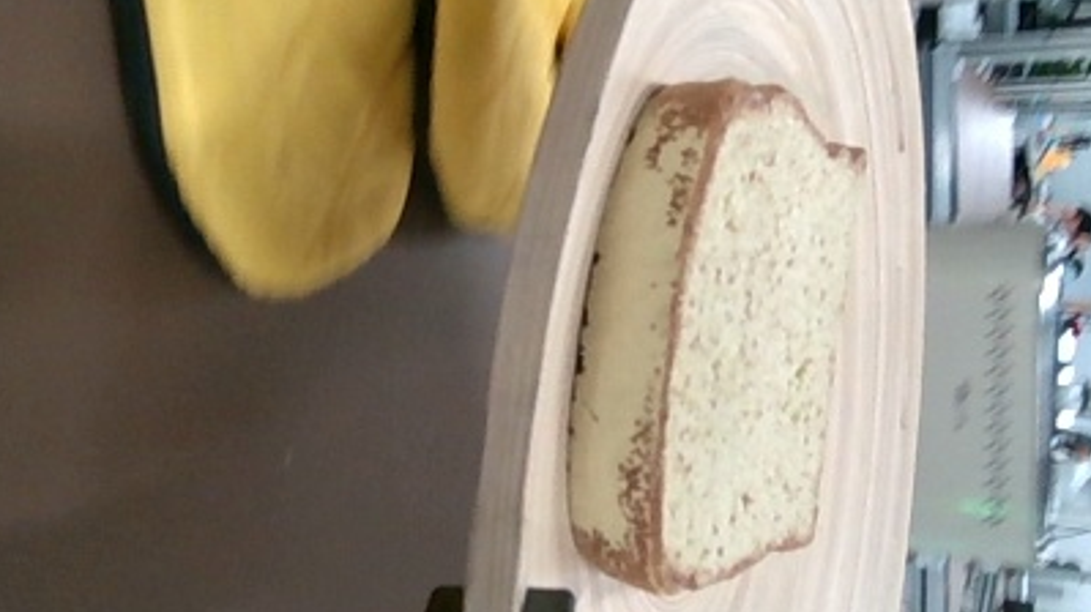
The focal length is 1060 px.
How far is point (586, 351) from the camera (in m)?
0.200
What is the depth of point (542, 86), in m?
0.342
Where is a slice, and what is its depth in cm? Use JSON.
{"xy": [704, 375], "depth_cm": 20.7}
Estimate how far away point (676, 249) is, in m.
0.198
